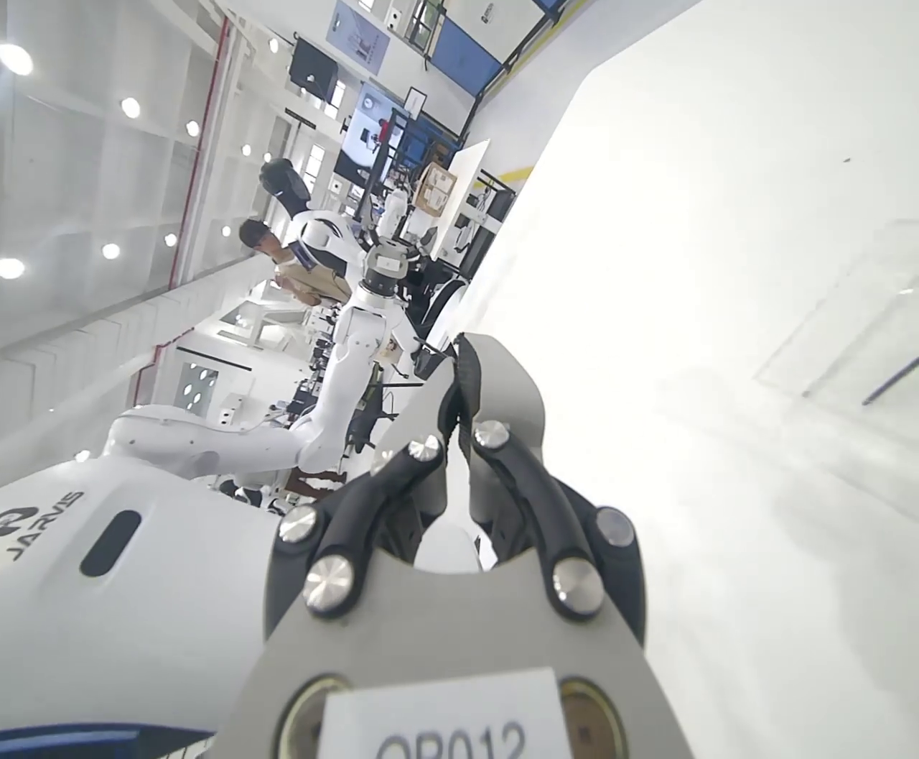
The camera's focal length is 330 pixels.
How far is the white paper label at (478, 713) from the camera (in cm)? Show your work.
True size: about 3.4 cm
Edges: (324, 713), (562, 713)
Apparent size = 562 - 324 = 238 px
Depth = focal length * true size / apparent size = 330 * 3.4 / 238 = 4.7 cm
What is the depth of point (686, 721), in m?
0.18
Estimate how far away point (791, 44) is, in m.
0.27
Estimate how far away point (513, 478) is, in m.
0.08
